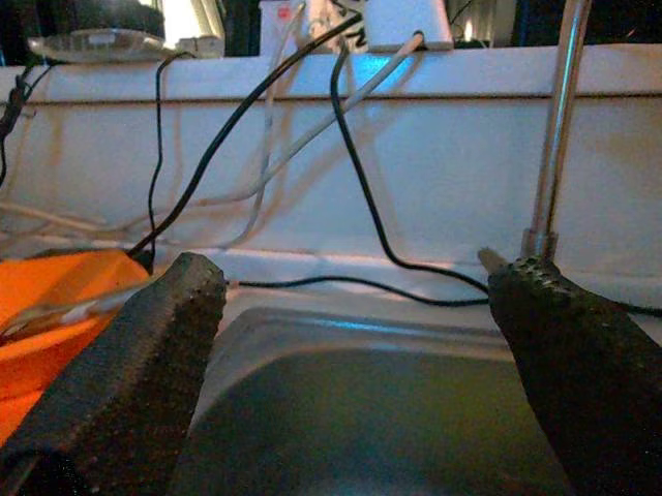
**Question:** Which one is farther, camera-wise: pixel (605, 79) or pixel (383, 302)?
**Answer:** Pixel (383, 302) is further.

**Question:** how far pixel (383, 302) from pixel (122, 288)
Round it.
**Answer:** They're about 24 cm apart.

**Question:** Is pixel (488, 123) nearer to the camera than pixel (269, 289), or the other way round?
**Answer:** Pixel (488, 123), I think.

**Question:** How far away does pixel (239, 87) sit from the point where this was shot? Round it.
**Answer:** Its depth is about 39 cm.

**Question:** Pixel (122, 288) — depth? Round it.
**Answer:** Somewhere near 29 cm.

**Question:** Give me the range from the camera to pixel (399, 230). Round it.
**Answer:** Maybe 41 cm.

